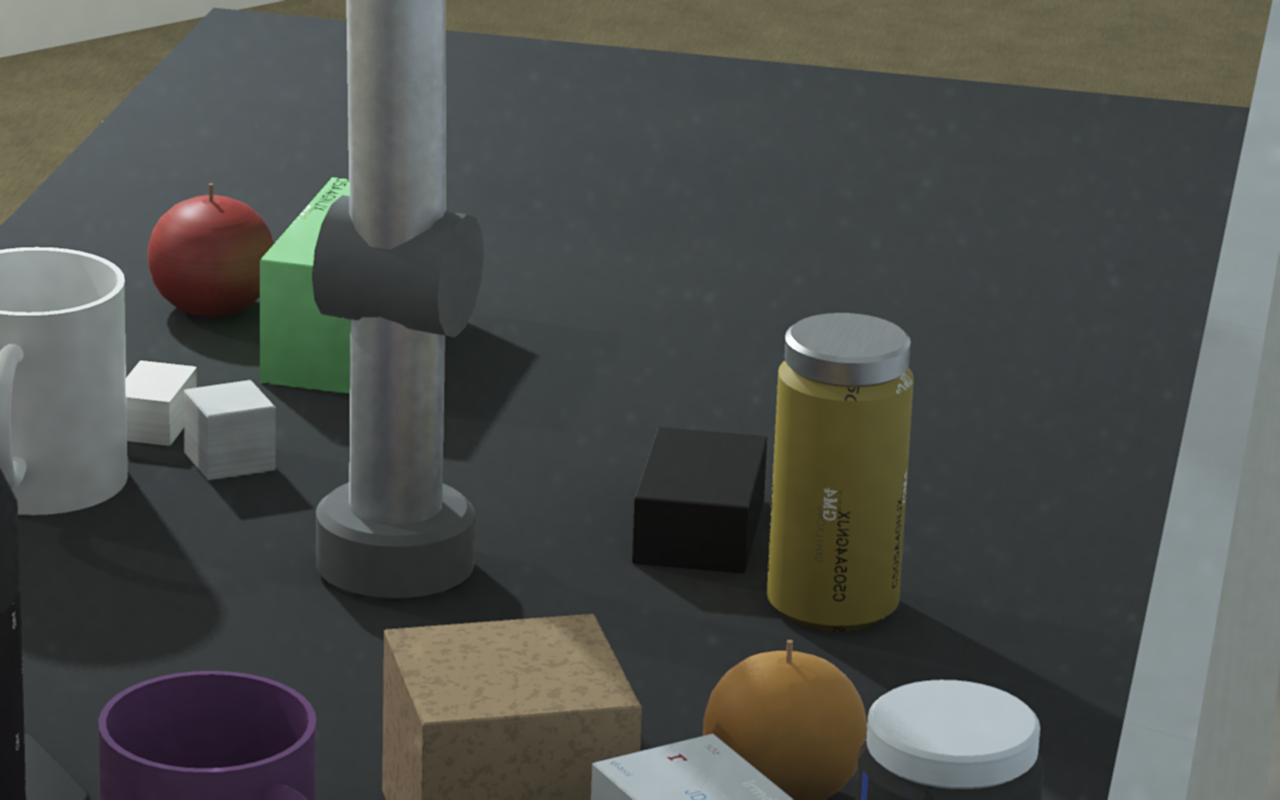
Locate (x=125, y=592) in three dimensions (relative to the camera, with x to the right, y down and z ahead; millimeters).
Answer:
(-246, 92, 1996)

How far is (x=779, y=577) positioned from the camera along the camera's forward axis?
6.506ft

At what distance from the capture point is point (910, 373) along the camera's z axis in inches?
77.13

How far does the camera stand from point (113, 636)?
6.408 ft

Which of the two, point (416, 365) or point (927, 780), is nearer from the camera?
point (927, 780)

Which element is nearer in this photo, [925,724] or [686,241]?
[925,724]

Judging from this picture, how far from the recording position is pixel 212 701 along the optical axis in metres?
1.746

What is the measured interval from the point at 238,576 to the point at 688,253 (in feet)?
1.640

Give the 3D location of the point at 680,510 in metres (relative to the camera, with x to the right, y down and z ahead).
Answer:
(0.020, 0.054, 2.029)

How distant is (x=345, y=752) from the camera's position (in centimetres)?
185.6

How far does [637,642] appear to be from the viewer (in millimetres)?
1966

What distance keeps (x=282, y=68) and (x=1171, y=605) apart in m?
1.577

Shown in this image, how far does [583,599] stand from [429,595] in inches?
2.92

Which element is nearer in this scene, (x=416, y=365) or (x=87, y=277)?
(x=416, y=365)

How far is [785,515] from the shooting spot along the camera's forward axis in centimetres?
196.8

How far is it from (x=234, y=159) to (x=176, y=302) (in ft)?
0.881

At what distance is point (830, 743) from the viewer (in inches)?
70.45
